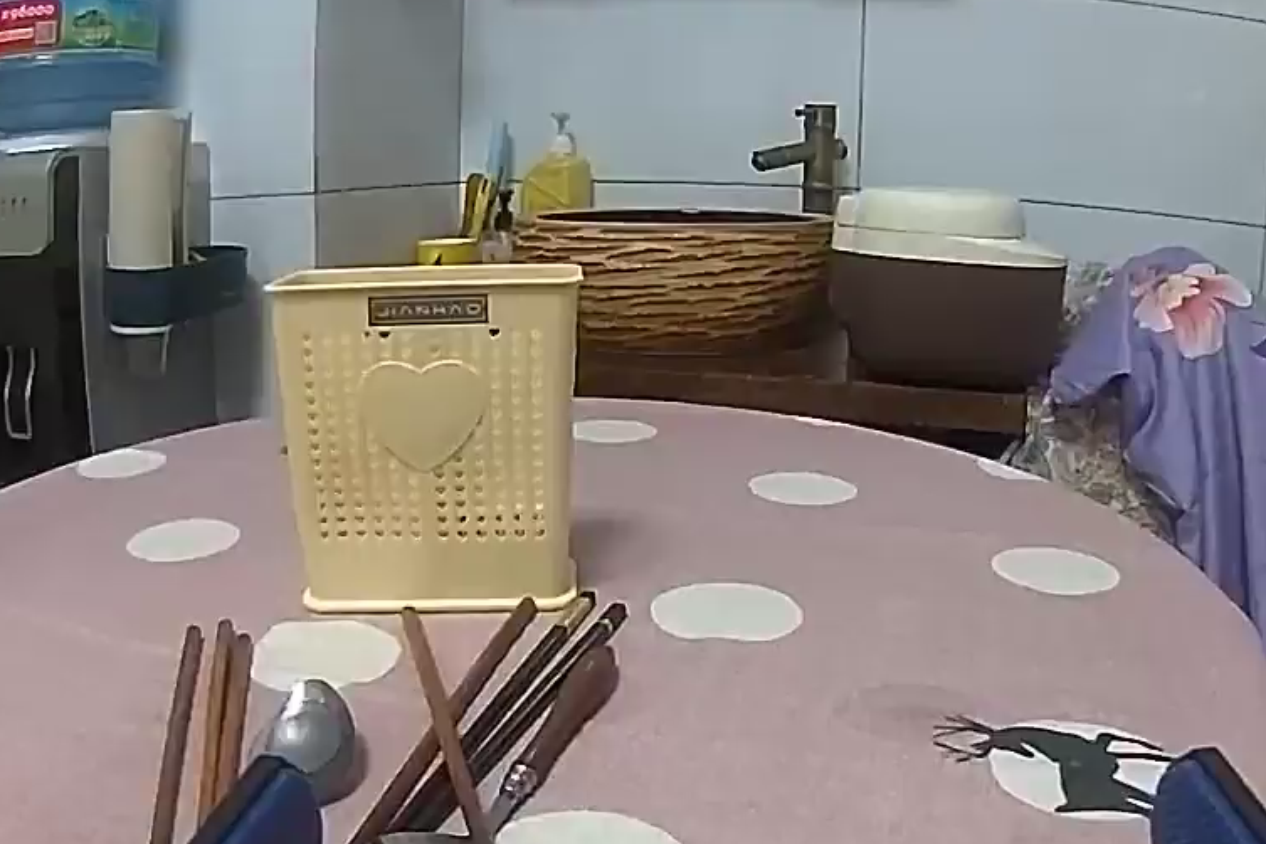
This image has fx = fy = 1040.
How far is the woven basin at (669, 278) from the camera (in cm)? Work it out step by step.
Real size ≈ 14.5 cm
Edges: (675, 211), (675, 350)
Size in pixels = 350 − 211 = 139 px
Depth = focal length × real size / size in pixels = 1040 × 14.5 / 139 = 108.5 cm
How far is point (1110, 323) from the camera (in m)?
0.953
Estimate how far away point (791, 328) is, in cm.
114.4
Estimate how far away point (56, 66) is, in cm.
88.7
